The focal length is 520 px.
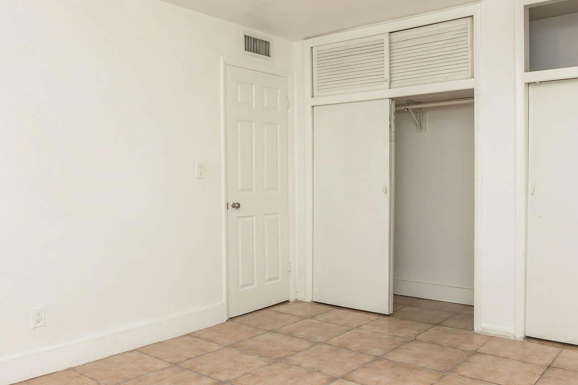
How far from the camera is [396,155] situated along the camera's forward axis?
564 cm

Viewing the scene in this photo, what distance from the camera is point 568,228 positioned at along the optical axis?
12.9 feet

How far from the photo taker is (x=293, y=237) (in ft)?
17.3

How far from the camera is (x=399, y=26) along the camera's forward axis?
4600mm

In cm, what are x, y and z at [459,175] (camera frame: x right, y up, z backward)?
(169, 17, -523)

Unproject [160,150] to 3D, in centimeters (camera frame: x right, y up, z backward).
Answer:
(-100, 33, -400)

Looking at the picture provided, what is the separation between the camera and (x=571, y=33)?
14.0 ft

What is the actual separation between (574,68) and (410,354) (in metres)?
2.37

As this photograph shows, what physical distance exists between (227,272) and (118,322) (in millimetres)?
1130

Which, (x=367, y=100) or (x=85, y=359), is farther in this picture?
(x=367, y=100)

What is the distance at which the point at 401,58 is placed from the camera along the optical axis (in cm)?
464

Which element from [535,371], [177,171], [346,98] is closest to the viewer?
[535,371]

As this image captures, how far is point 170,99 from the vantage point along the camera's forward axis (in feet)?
13.4

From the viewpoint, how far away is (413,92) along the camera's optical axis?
15.0 ft

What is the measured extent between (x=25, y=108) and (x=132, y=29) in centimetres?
104

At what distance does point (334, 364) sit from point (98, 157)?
85.0 inches

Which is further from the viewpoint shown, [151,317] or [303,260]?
[303,260]

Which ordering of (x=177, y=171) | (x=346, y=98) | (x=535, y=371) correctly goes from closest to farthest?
(x=535, y=371), (x=177, y=171), (x=346, y=98)

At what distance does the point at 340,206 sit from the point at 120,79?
2.37 metres

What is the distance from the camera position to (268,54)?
5.00 m

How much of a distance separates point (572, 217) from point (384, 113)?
175cm

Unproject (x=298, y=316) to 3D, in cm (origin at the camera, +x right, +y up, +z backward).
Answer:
(8, -114, -473)

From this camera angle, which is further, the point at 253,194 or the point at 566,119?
the point at 253,194
